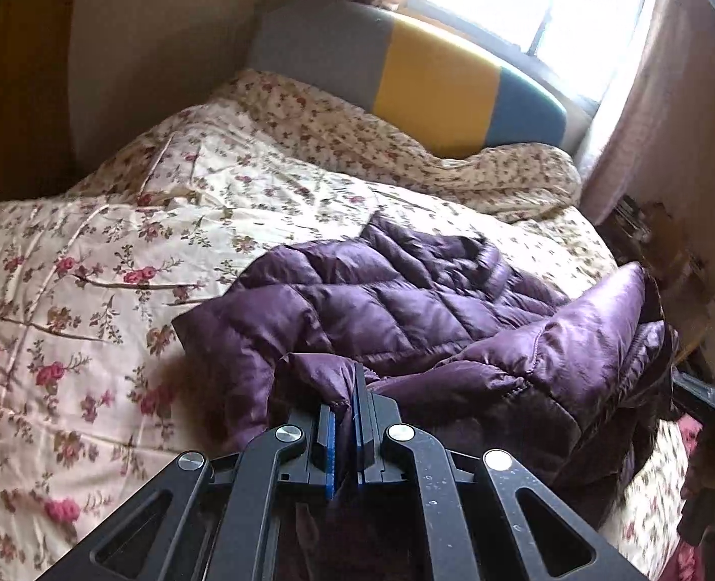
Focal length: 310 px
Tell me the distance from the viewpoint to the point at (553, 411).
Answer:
0.10 m.
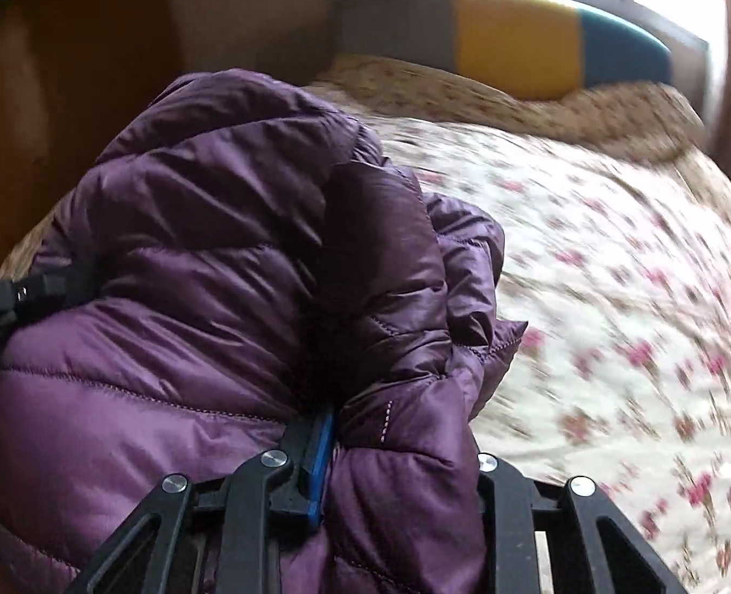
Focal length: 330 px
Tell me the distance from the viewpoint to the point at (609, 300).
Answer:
0.22 m.
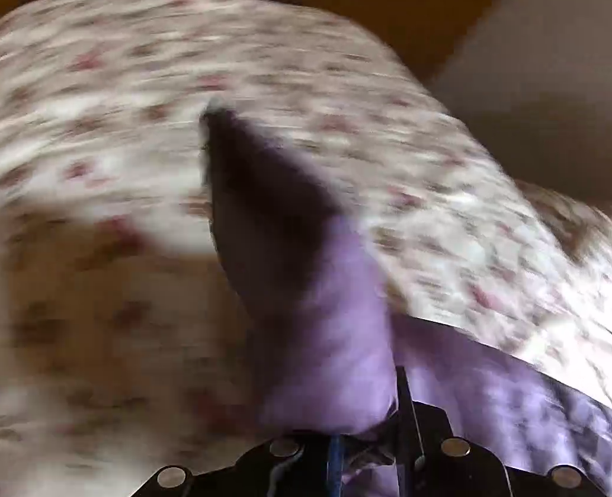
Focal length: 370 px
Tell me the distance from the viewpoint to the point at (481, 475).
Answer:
0.06 m.
